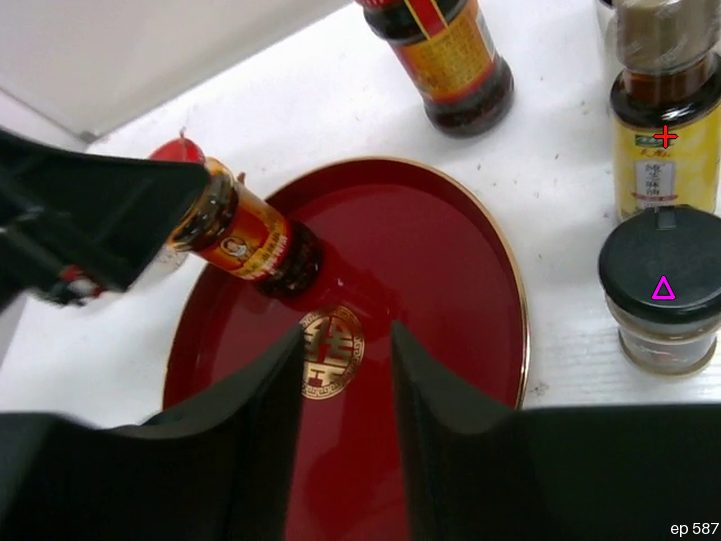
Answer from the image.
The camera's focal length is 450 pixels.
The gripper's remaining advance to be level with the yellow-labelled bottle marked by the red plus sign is six centimetres.
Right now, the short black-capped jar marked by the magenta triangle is ten centimetres from the gripper tips.
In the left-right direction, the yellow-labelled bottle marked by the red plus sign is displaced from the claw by twelve centimetres to the right.
